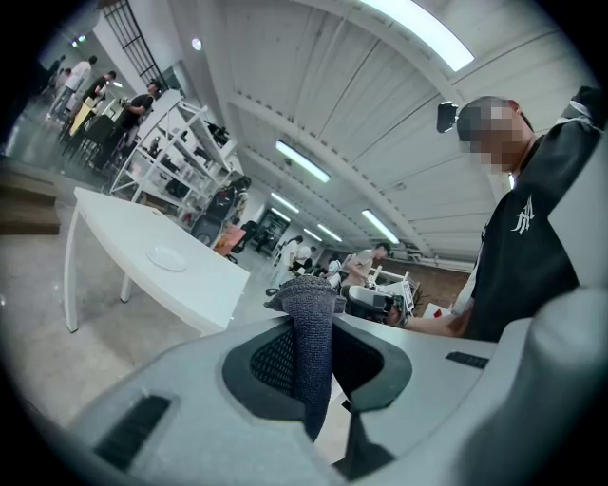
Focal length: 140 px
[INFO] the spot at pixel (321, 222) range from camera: 5.4 m
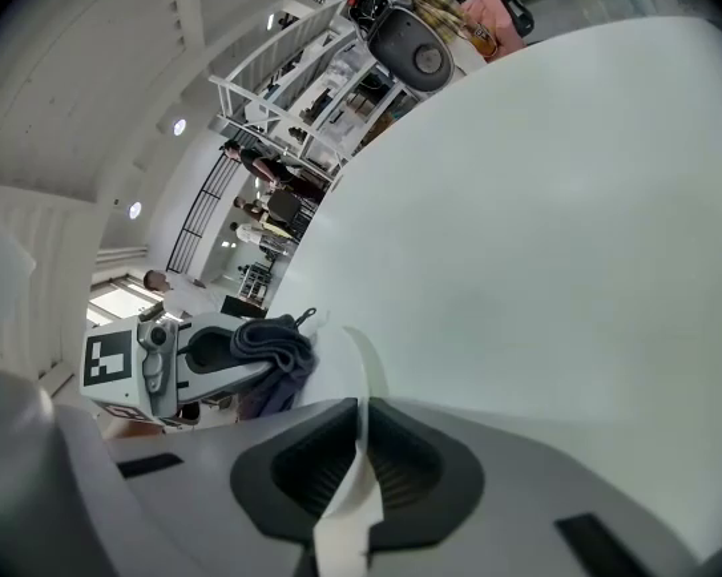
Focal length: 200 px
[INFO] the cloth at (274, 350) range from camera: 0.2 m
